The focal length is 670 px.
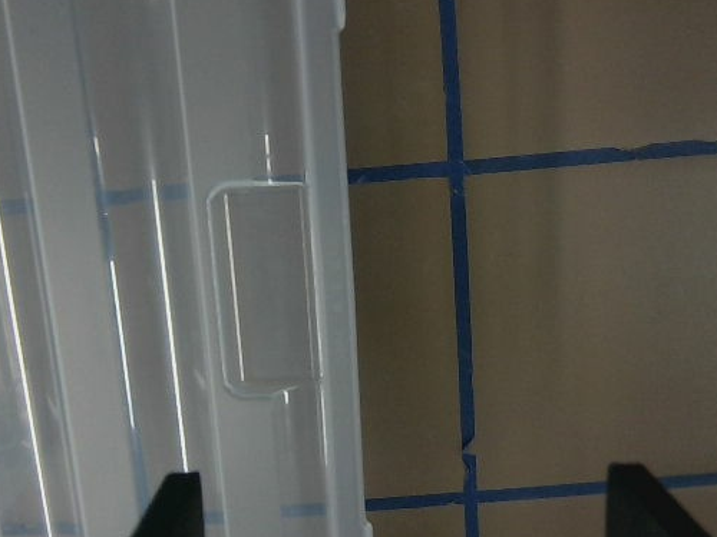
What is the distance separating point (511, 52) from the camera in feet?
1.349

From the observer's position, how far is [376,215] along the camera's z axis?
1.433 feet

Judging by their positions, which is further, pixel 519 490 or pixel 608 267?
pixel 519 490

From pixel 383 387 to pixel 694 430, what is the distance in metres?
0.220

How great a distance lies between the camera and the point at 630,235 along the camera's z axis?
43.9 cm

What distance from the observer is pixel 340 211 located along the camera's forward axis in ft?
0.913

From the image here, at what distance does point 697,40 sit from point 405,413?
30.6 cm

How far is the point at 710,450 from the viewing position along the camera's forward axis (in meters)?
0.477

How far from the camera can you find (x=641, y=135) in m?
0.423

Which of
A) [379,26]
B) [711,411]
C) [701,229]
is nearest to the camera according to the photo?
[379,26]

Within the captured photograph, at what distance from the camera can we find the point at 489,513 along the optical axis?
1.606 ft

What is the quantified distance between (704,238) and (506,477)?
8.37 inches

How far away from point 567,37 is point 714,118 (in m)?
0.108

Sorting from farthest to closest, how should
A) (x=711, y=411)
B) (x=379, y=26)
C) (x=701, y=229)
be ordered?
(x=711, y=411) → (x=701, y=229) → (x=379, y=26)

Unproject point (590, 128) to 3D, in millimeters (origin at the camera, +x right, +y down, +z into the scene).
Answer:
(147, -89, 422)

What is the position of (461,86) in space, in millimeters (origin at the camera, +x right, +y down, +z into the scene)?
(64, -115, 416)

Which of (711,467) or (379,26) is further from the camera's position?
(711,467)

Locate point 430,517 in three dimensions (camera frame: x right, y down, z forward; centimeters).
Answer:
(5.2, 18.0, 49.0)

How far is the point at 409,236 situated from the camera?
0.440m

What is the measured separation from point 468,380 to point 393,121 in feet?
0.604

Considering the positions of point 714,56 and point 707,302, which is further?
point 707,302

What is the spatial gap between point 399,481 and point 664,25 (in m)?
0.351

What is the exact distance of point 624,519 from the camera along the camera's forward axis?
0.138m
